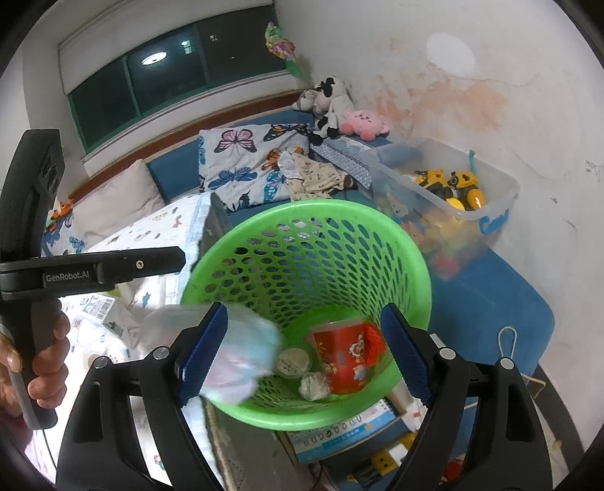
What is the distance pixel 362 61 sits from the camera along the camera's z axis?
83.1 cm

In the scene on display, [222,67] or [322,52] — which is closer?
[322,52]

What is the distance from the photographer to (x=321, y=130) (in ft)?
3.614

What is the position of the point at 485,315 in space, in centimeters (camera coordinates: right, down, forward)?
(46.0, 18.2, 43.8)

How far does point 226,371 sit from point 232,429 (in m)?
0.091

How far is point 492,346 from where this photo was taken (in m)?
0.371

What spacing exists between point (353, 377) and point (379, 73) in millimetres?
1084

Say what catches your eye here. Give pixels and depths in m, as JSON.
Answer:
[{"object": "blurred plastic bag", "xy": [241, 359], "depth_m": 0.172}, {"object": "crumpled paper ball", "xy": [313, 385], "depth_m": 0.306}, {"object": "round lid", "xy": [292, 362], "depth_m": 0.338}, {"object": "red printed cup", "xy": [345, 355], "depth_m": 0.298}, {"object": "green perforated basket", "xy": [309, 211], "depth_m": 0.311}]

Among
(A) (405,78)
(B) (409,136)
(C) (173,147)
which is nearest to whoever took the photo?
(A) (405,78)

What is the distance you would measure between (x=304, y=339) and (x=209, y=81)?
207.0 centimetres

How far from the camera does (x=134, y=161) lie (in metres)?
1.197

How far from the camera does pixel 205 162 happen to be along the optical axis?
1068mm

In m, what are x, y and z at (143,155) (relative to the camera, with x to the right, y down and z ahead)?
(-1.084, -0.595, 1.209)

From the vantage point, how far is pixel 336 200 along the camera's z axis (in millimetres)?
297

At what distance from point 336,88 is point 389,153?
0.536 meters

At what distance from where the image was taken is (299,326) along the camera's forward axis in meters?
0.430

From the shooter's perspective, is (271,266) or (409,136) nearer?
(271,266)

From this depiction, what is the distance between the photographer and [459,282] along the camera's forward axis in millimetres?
534
